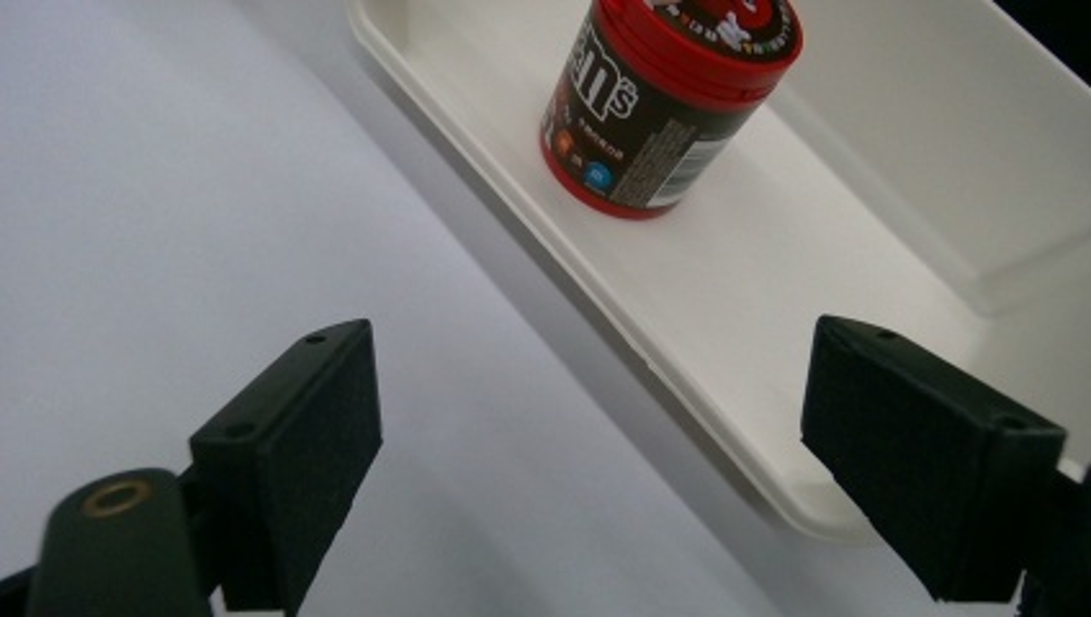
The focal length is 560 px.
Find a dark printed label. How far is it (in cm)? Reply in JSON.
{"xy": [634, 142], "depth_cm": 18.4}
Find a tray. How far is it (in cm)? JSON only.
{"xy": [714, 278], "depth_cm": 22.2}
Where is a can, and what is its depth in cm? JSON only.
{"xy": [675, 68], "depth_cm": 15.9}
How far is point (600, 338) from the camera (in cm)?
19.5
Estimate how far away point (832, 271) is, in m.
0.248
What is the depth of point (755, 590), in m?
0.174
